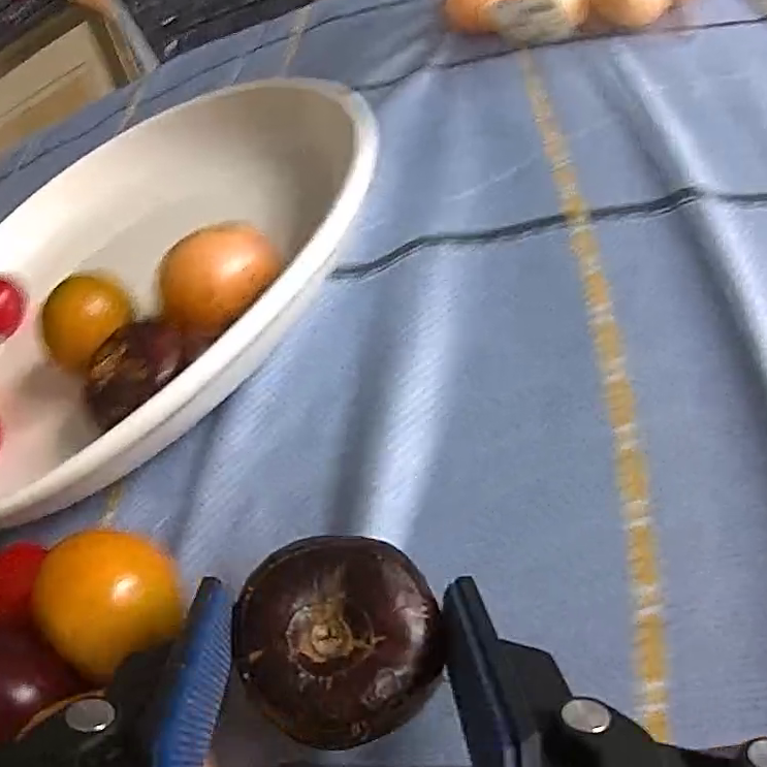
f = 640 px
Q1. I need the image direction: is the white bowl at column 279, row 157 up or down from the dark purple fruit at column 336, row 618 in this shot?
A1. up

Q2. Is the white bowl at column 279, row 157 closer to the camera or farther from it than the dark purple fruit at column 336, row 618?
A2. farther

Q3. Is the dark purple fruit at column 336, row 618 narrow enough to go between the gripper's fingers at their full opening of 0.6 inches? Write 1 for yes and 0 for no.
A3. 0

